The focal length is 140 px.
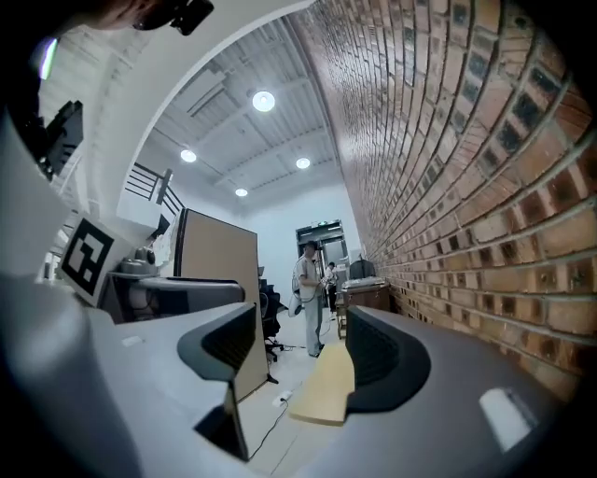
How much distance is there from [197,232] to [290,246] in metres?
4.815

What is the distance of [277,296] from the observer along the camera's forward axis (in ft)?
7.568

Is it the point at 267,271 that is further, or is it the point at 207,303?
the point at 267,271

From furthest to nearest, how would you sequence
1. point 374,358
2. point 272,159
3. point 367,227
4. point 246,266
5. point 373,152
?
point 272,159 → point 367,227 → point 246,266 → point 373,152 → point 374,358

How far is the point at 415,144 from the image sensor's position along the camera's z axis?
0.377 m

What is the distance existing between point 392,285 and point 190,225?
192.6 centimetres

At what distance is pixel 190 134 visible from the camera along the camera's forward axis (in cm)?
326.7

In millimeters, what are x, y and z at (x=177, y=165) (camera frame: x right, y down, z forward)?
(-4743, -2767, 4038)

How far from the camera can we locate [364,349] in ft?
0.209

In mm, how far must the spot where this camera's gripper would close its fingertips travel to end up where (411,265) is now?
903

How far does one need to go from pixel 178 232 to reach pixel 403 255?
5.422 ft

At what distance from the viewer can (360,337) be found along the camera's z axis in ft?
0.225

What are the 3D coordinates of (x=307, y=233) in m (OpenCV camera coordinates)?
(0.272, -0.149, 5.785)

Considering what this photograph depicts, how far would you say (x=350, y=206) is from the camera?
5230 millimetres

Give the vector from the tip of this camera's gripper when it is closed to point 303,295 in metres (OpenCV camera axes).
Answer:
(0.050, 0.826, 1.933)

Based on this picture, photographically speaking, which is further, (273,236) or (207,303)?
(273,236)

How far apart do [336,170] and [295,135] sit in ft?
7.690

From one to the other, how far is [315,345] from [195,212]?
89.38 inches

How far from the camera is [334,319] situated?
341.3 cm

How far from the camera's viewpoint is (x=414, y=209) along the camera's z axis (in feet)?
1.818

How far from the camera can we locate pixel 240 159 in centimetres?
496.1

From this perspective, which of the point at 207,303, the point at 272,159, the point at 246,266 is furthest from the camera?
the point at 272,159

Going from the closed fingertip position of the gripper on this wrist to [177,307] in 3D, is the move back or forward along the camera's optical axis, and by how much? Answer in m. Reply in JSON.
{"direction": "back", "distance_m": 0.026}

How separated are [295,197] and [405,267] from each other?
584.9cm

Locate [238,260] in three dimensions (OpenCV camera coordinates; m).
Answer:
(-0.651, 0.245, 1.386)

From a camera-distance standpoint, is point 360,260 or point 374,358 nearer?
point 374,358

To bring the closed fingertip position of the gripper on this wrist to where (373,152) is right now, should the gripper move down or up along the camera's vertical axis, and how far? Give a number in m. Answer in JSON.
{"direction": "up", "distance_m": 0.687}
